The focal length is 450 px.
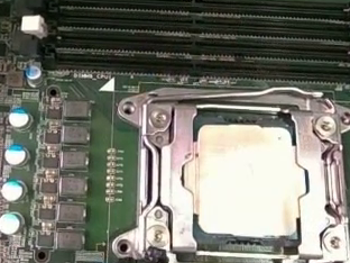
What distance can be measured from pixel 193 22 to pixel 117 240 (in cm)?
9.8

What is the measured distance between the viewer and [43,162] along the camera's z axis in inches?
7.00

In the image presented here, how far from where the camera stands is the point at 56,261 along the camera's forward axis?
0.173m

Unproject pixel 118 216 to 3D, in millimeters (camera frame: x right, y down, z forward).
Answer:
(-23, 34, 180)

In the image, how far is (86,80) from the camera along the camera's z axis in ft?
0.621

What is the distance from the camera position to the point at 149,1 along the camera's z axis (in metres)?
0.195

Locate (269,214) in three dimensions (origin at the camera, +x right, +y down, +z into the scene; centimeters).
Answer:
(3.6, 3.2, 18.4)

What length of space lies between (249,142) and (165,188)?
1.55 inches

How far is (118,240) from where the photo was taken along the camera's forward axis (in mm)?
177

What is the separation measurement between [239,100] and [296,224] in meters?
0.055

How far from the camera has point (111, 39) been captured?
19.1 cm

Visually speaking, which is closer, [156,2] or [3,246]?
[3,246]

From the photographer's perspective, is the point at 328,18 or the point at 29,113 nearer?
the point at 29,113

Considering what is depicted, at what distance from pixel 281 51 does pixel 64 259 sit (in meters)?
0.128

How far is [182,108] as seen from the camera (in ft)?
0.617

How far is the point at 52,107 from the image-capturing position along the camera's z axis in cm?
18.4
